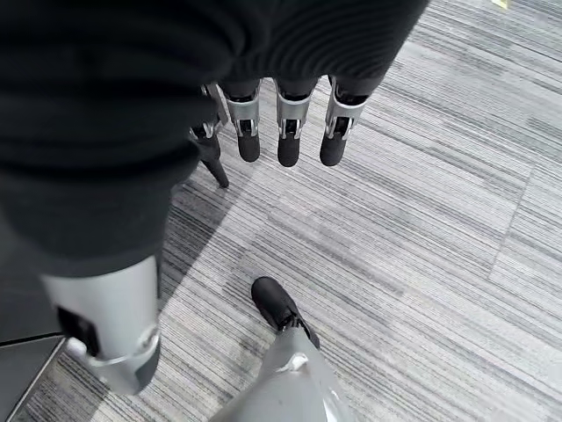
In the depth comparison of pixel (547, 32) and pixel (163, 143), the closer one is pixel (163, 143).
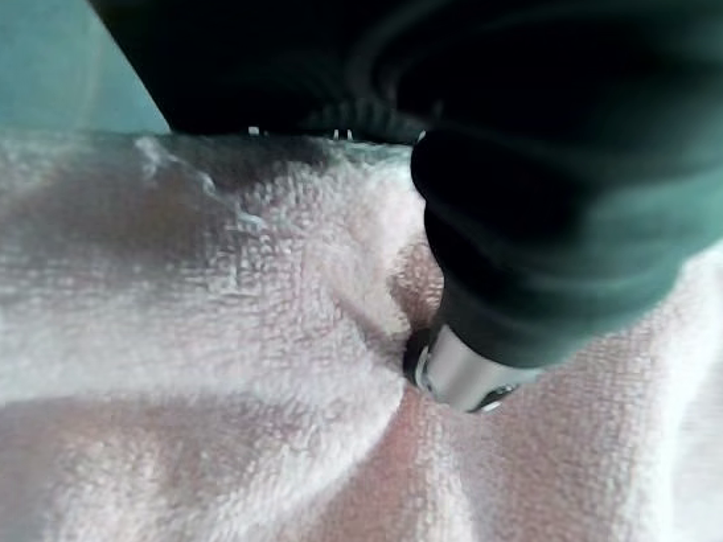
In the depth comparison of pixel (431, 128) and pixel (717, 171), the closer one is pixel (717, 171).
